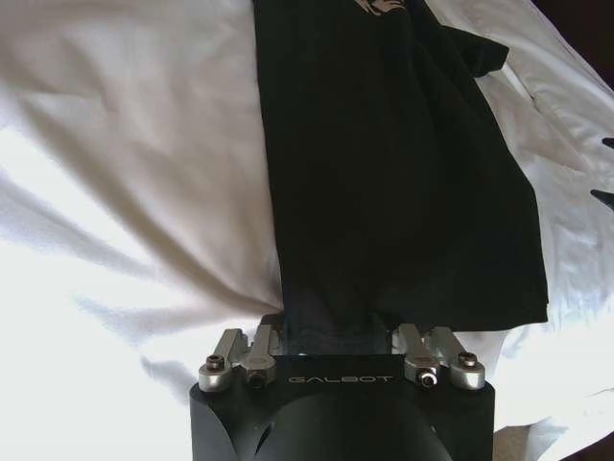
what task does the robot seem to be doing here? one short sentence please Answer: it seems to be handling a piece of clothing, maybe to fold it or lay it flat.
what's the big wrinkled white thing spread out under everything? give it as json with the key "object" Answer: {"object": "white sheet"}
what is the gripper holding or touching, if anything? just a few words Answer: the bottom edge of a black shirt
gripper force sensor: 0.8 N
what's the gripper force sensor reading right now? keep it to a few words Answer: 0.8 N
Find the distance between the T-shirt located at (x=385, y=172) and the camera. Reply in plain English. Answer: The T-shirt located at (x=385, y=172) is at a depth of 27.4 cm.
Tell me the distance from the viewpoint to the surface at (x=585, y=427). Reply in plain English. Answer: The estimated depth of the surface at (x=585, y=427) from the camera is 74.7 cm.
